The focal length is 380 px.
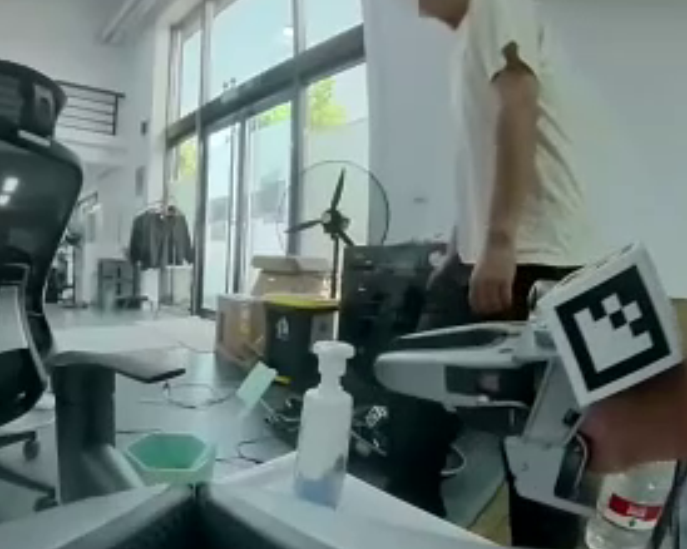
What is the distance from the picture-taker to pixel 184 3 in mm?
4891

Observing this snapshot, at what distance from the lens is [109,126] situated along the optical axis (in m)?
5.686

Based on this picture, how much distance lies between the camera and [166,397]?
6.176ft

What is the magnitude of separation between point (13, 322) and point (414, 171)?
2.562 m

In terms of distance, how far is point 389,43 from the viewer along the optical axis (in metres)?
2.811

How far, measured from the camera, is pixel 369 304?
1.945m

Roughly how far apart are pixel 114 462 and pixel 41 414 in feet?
5.677

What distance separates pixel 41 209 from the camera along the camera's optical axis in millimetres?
749

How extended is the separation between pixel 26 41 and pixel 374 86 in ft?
18.945

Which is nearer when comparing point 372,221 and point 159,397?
point 159,397

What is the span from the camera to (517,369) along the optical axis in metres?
0.251

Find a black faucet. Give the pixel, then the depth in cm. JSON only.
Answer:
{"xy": [83, 417], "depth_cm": 18.5}

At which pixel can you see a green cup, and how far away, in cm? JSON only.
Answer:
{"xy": [174, 454], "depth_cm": 27.2}

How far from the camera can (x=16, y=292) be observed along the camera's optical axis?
0.679 metres

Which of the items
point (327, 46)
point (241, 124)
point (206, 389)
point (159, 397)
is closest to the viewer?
point (159, 397)

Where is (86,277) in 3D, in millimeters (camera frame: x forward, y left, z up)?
(5585, 4405, 14)

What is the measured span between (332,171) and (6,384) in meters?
3.192

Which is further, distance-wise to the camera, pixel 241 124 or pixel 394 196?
pixel 241 124

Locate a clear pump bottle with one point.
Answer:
(324, 417)

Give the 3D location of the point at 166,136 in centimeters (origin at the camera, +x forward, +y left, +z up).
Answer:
(542.5, 265.1, 227.4)
